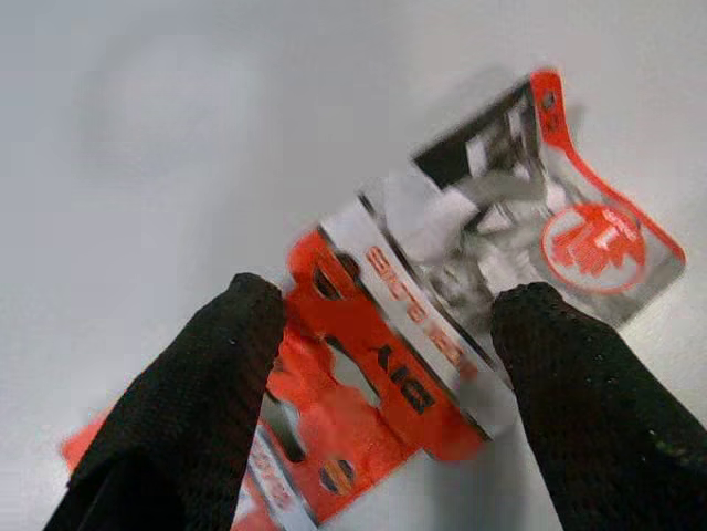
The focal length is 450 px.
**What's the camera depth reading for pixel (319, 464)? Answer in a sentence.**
I'd say 10.5 centimetres.

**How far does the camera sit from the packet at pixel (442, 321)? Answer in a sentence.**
The camera is 11.0 centimetres from the packet at pixel (442, 321).

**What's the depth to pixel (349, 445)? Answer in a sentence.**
That's 10.5 centimetres.

